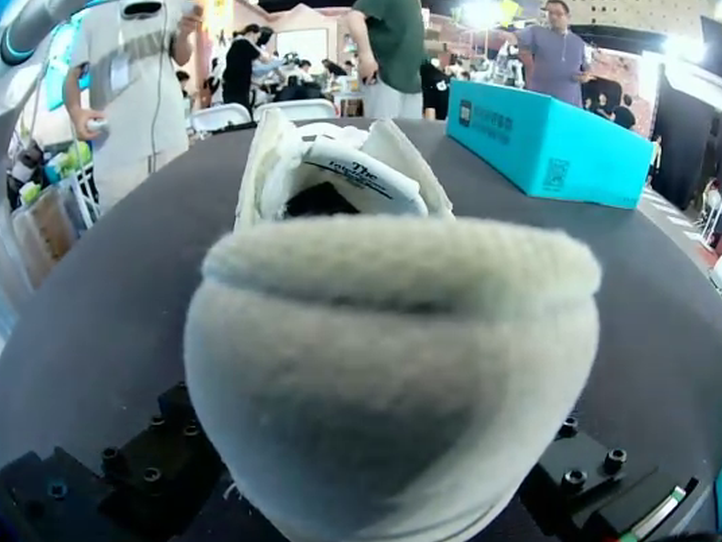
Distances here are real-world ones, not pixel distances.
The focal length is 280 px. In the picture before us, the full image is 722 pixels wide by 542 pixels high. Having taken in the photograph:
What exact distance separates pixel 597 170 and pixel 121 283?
600 mm

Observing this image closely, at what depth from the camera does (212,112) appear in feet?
4.47

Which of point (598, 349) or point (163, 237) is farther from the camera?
point (163, 237)

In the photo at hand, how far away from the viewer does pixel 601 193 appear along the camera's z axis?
319 mm

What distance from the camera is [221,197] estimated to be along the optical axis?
31.5 centimetres

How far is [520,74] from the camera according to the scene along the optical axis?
2.83 m

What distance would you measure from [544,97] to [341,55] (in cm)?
494.2

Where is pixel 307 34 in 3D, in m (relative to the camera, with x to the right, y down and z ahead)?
(-0.946, -4.094, 3.593)

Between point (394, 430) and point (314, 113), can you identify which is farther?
point (314, 113)

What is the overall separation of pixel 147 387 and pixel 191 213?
0.23 metres

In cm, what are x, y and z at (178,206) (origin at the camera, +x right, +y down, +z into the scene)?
(-23.4, -8.1, 30.2)

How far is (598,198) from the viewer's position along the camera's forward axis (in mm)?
325

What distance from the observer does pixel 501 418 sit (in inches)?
1.45

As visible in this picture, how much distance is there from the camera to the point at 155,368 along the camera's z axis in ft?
0.43

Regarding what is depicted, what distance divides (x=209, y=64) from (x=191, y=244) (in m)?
4.64

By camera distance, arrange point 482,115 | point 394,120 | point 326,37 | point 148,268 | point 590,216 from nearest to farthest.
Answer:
1. point 148,268
2. point 590,216
3. point 482,115
4. point 394,120
5. point 326,37

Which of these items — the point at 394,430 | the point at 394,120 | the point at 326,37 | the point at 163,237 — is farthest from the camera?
the point at 326,37

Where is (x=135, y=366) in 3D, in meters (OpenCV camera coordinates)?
(-0.143, 0.061, 0.130)

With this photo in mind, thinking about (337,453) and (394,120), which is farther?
(394,120)

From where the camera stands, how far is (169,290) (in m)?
0.18

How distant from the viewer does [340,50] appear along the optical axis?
3745 mm

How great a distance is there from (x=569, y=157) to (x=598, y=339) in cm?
26.8

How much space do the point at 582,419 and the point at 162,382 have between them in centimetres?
23.8
